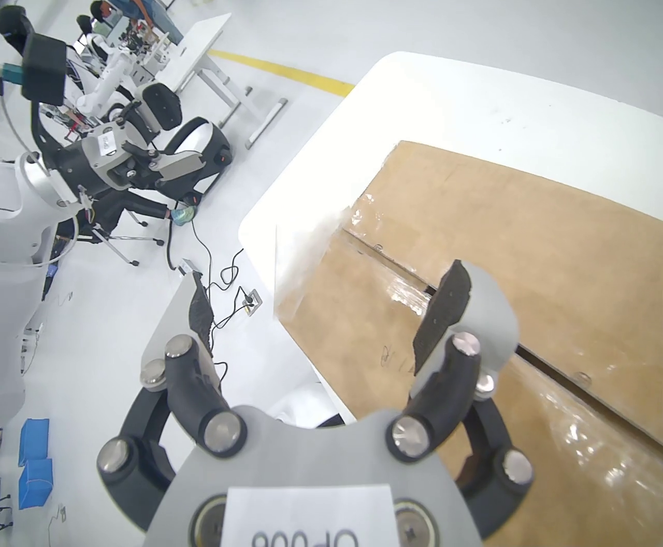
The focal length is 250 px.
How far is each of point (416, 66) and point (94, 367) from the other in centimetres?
316.3

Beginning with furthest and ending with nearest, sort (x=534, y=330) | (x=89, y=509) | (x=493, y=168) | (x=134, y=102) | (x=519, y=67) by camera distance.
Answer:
(x=89, y=509)
(x=519, y=67)
(x=134, y=102)
(x=493, y=168)
(x=534, y=330)

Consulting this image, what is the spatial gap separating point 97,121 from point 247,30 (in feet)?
7.482

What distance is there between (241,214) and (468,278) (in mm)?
1765

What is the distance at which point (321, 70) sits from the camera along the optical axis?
1.771 m

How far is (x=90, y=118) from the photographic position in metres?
1.413

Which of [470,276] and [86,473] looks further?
[86,473]

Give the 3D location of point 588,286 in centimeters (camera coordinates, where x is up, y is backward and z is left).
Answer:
(-1.6, -14.0, -16.6)

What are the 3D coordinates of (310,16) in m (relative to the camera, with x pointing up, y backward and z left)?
(2.220, -2.113, 0.102)

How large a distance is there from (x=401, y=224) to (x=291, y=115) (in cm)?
189.1

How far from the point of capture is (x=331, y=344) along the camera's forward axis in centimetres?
23.0

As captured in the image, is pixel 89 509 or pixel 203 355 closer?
pixel 203 355

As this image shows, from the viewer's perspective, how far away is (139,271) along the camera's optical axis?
2231mm

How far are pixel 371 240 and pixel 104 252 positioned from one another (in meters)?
3.667

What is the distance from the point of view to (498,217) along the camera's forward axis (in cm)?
18.3

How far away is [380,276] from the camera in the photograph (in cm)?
22.2

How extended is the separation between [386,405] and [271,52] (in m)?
2.992

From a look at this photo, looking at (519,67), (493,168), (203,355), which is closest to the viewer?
(203,355)

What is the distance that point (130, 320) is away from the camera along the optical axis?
2044 millimetres

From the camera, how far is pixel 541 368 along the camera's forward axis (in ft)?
0.478

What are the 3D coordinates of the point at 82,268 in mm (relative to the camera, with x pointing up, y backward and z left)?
(-89, -3104, 3159)

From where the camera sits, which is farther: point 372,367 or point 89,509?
point 89,509

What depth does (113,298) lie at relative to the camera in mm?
2353
